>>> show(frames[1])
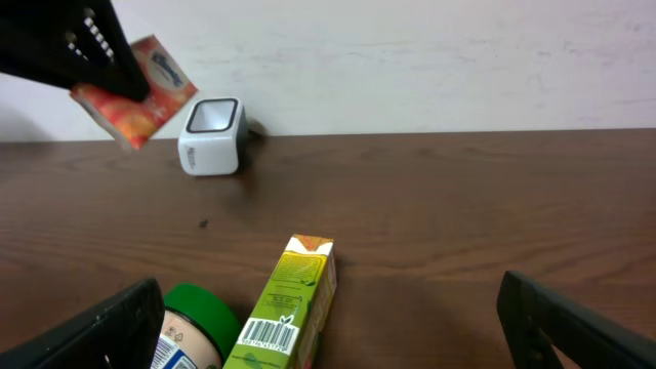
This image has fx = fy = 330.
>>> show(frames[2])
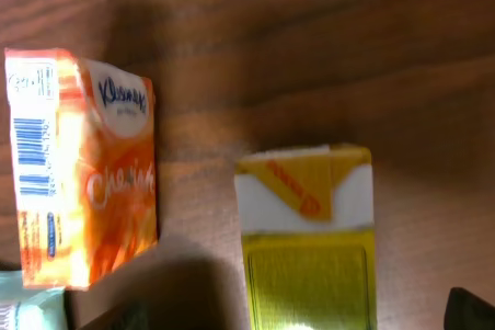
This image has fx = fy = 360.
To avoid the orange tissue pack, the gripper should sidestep right.
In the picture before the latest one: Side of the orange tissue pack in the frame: left.
